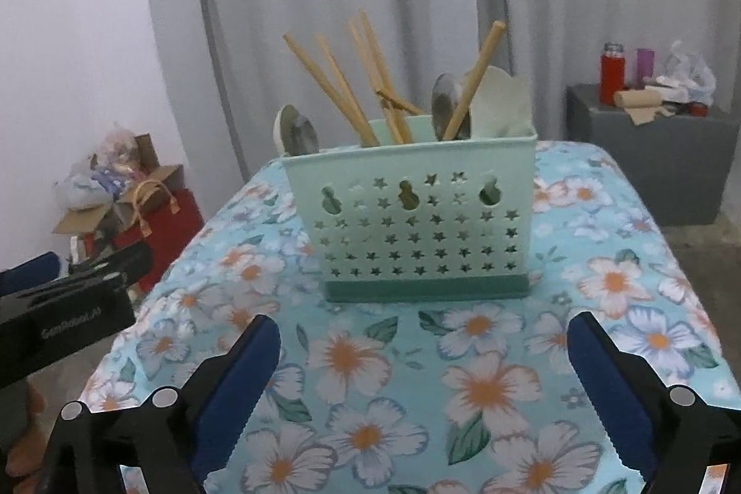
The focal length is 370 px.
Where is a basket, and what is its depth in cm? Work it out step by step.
Pixel: (426, 220)
Endpoints: (298, 211), (532, 206)
Size in the image = sqrt((532 - 298)^2 + (211 - 206)^2) = 234 px
Physical size ≈ 17.0 cm
Depth = focal length * physical size / size in the image = 370 * 17.0 / 234 = 26.9 cm
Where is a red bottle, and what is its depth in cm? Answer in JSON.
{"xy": [612, 61], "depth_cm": 92.2}
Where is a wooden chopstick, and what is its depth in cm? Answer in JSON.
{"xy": [470, 83], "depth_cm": 21.5}
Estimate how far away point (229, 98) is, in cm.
139.1
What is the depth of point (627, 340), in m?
0.24
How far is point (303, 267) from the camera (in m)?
0.36
